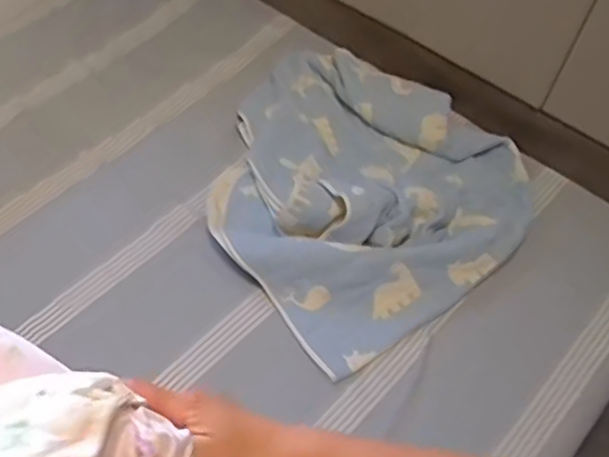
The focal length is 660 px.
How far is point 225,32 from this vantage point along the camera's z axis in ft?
5.183

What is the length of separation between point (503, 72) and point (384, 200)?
1.199 ft

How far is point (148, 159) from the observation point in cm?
125.3

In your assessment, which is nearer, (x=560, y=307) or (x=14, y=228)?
(x=14, y=228)

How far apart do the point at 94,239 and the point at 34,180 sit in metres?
0.160

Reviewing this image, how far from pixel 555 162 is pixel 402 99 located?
0.332 m

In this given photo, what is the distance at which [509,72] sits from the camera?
1.310 meters

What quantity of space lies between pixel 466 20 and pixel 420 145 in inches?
9.25

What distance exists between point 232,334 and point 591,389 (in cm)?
87.4

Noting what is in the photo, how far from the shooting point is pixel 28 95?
1.377 m

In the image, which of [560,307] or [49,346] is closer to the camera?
[49,346]

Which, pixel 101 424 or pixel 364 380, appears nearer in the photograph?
pixel 101 424

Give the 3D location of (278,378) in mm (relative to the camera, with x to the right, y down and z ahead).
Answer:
(-49, 274, 1187)

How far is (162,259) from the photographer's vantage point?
3.897 feet

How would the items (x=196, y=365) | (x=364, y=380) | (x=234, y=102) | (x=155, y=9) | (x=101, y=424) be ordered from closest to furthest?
(x=101, y=424) → (x=364, y=380) → (x=196, y=365) → (x=234, y=102) → (x=155, y=9)

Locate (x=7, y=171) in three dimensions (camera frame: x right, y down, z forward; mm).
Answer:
(-581, -109, 1265)

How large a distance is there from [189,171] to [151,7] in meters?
0.551

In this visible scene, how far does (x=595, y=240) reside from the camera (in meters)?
1.359

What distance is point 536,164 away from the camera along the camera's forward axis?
4.351ft

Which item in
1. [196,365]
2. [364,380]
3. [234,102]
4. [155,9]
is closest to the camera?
[364,380]

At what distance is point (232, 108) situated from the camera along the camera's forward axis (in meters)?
1.362

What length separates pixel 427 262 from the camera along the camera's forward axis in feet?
3.732

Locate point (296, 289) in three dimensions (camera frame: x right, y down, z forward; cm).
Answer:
(-1.7, 10.5, 112.6)
